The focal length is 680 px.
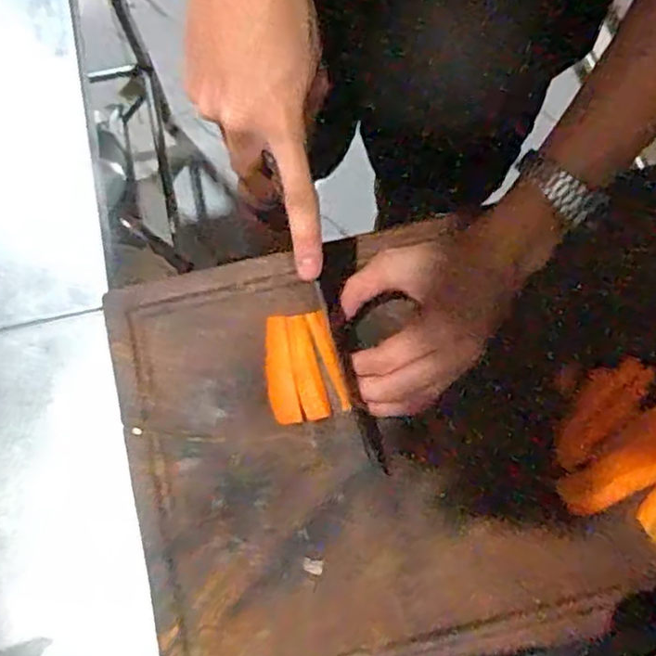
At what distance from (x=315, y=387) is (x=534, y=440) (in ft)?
0.50

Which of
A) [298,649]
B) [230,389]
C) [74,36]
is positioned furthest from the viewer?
[74,36]

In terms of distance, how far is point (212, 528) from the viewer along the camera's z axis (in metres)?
0.46

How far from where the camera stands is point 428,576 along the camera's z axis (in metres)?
0.45

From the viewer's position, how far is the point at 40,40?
2.022ft

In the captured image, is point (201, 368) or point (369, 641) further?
point (201, 368)

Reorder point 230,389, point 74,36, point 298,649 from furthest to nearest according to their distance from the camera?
point 74,36 > point 230,389 > point 298,649

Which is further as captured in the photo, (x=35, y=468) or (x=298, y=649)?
(x=35, y=468)

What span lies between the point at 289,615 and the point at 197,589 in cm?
6.3

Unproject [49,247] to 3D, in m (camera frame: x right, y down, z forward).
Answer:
(-0.232, -0.067, 0.563)

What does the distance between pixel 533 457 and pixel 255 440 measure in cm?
19.1

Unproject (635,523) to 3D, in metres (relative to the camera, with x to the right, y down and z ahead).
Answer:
(0.205, 0.130, 0.454)

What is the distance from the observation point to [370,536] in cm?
45.6

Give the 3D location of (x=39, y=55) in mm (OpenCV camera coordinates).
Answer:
(-261, -247, 611)

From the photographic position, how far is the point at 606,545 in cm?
45.3

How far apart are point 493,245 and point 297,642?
0.29 m

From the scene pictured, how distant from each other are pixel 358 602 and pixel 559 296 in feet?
0.80

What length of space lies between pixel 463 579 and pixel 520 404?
123 millimetres

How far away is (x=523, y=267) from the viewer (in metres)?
0.45

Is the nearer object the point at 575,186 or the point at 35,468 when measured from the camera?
the point at 575,186

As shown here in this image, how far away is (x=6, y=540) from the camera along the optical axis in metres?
0.51

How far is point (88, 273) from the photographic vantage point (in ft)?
1.84

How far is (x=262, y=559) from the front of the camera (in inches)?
17.78
